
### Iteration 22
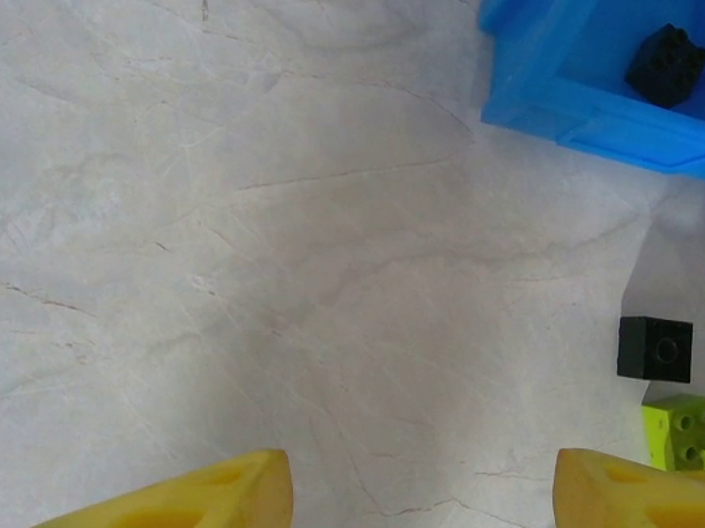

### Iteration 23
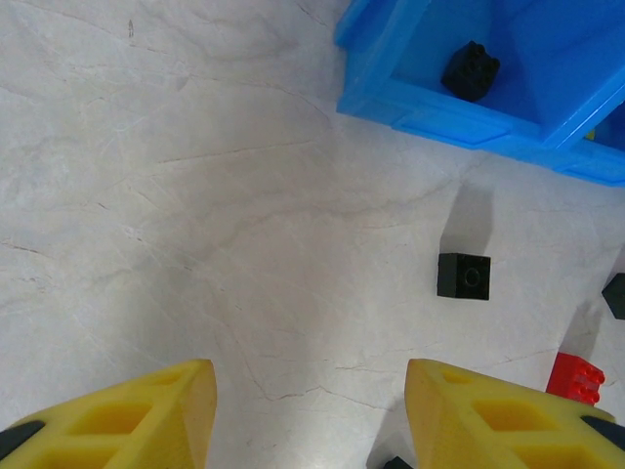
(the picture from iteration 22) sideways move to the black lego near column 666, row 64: right: 13 cm
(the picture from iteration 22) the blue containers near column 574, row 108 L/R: right
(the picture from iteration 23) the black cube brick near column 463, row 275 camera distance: 27 cm
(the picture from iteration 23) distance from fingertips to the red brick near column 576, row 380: 32 cm
